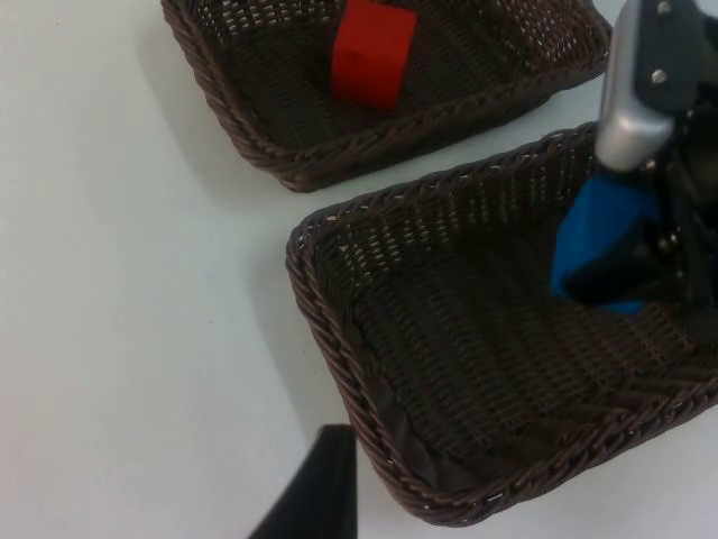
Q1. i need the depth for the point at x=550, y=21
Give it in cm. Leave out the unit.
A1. 52.9

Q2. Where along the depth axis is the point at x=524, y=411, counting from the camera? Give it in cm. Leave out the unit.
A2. 41.5

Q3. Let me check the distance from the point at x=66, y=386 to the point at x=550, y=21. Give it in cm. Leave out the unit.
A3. 42.7

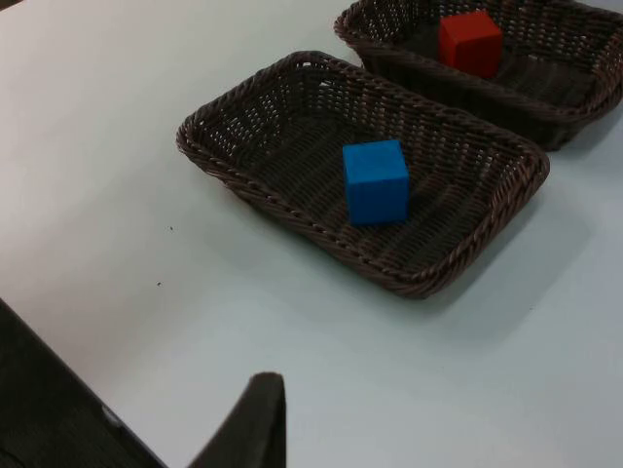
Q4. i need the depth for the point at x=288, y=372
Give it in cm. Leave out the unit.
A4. 43.7

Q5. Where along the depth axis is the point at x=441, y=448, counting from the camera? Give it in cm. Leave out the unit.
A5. 39.3

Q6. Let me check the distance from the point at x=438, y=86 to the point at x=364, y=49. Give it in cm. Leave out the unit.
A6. 8.7

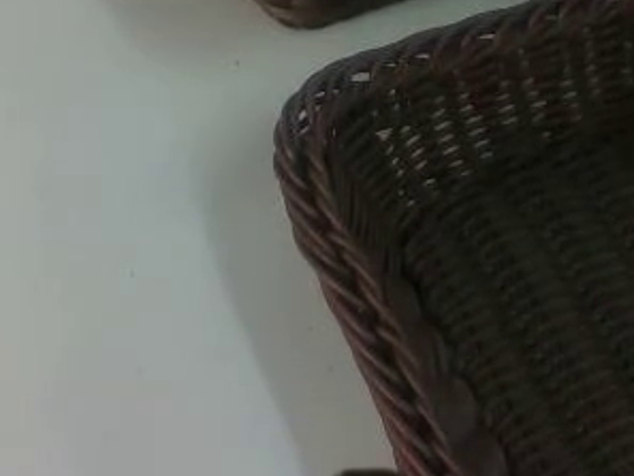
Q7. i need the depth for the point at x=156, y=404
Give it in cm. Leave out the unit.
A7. 42.2

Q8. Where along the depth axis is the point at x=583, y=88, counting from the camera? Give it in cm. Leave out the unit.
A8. 44.2

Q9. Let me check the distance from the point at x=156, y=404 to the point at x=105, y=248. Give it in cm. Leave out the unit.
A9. 5.8

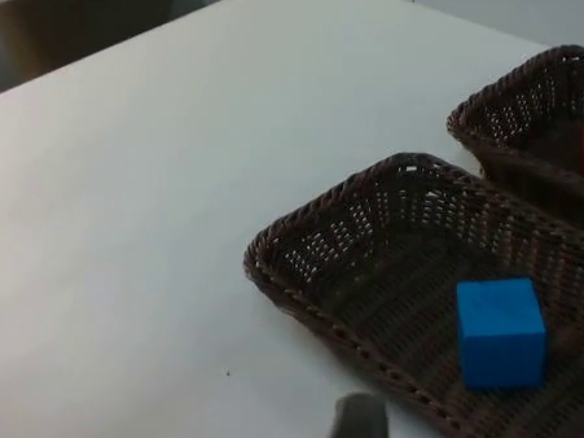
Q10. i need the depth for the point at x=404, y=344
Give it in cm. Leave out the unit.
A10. 54.5

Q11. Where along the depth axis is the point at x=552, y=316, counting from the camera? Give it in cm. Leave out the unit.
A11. 54.9

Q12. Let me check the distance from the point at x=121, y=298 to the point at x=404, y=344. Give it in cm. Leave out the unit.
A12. 23.3

